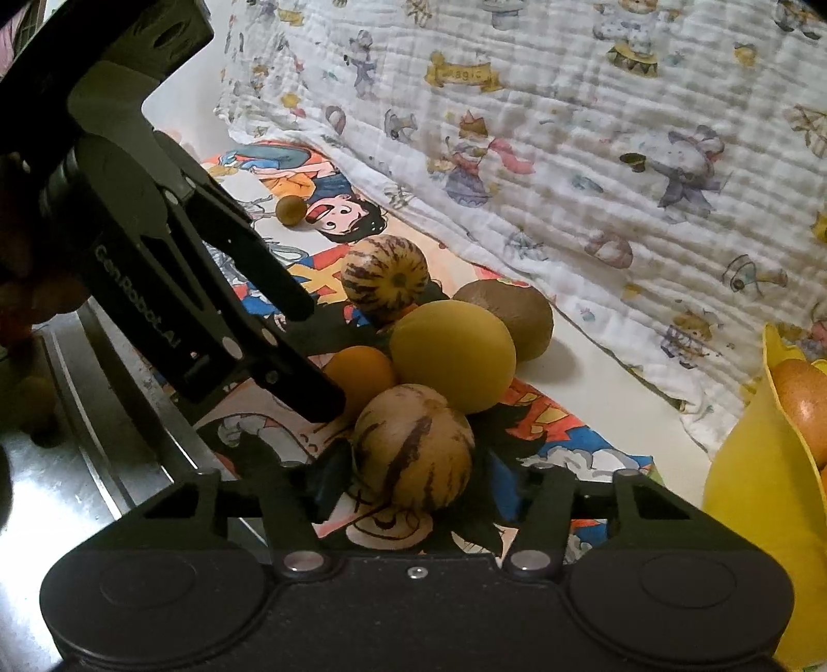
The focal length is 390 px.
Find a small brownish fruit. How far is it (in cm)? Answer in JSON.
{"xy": [412, 444], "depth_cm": 13.5}
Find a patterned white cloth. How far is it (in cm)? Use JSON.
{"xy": [630, 157], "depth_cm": 20.3}
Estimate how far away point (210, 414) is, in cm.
16.8
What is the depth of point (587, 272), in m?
0.269
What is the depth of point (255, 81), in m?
0.429
